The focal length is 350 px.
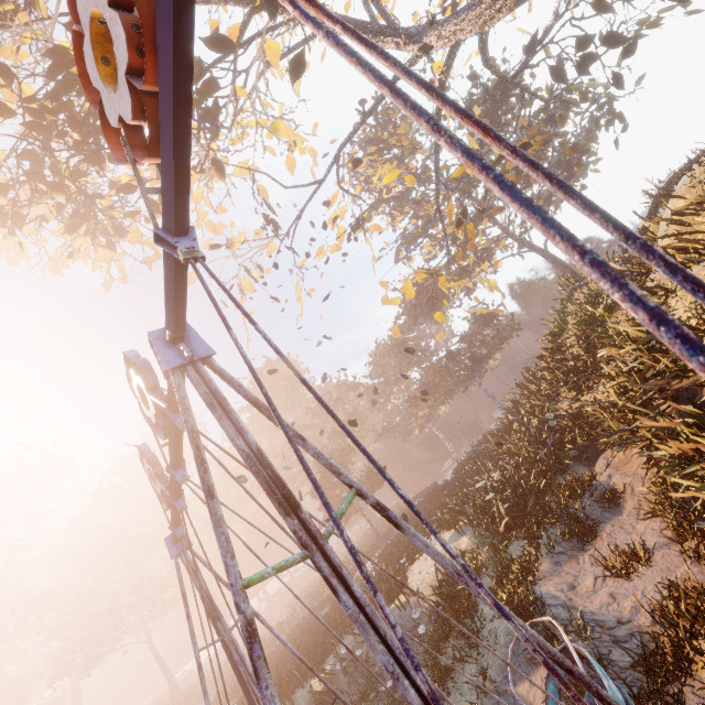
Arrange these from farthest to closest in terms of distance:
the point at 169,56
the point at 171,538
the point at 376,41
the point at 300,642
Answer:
the point at 300,642
the point at 376,41
the point at 171,538
the point at 169,56

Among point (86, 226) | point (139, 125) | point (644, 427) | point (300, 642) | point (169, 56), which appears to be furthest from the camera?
point (300, 642)

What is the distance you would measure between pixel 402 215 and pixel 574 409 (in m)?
29.5

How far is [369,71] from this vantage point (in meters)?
0.76

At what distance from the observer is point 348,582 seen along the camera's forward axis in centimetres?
224

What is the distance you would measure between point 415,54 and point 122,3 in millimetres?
13113

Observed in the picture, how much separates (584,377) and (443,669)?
33.4 feet

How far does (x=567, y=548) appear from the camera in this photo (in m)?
9.27

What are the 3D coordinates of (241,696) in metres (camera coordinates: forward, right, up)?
(18.48, -5.81, -18.05)

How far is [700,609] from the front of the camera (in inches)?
190

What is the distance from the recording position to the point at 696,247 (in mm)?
7438

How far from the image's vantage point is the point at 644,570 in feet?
22.3

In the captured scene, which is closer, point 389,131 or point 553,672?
point 553,672

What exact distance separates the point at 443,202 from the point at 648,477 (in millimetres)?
40526

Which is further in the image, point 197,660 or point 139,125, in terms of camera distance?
point 197,660

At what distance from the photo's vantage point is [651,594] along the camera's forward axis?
6.21 metres

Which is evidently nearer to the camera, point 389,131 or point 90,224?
point 90,224

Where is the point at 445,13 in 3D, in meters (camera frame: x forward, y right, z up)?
(15.90, 4.20, 15.28)

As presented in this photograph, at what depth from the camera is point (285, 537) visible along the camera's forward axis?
3009 inches

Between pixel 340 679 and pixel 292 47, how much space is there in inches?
923

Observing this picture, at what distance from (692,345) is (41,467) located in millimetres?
70296

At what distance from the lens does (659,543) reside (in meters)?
7.10

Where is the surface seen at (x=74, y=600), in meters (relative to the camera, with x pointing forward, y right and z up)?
(42.12, -33.24, -29.68)
